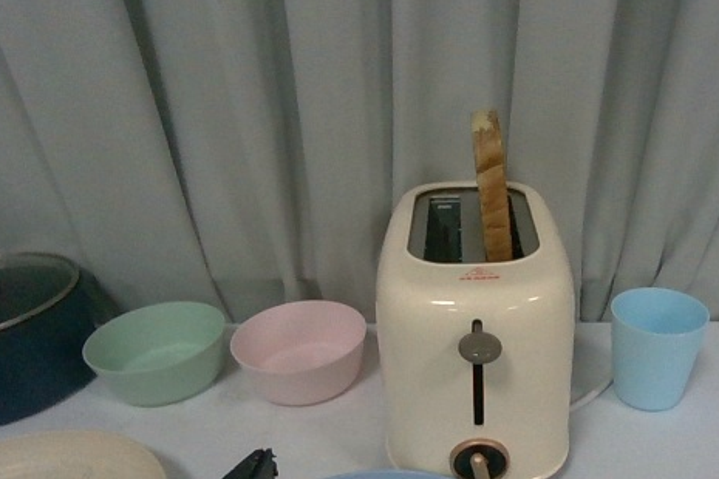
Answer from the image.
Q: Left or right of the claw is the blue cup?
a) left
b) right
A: b)
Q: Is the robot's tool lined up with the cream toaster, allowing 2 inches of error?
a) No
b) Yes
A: a)
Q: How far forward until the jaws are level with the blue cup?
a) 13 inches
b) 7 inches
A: a)
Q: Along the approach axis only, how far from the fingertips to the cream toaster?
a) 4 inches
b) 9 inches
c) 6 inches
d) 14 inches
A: b)
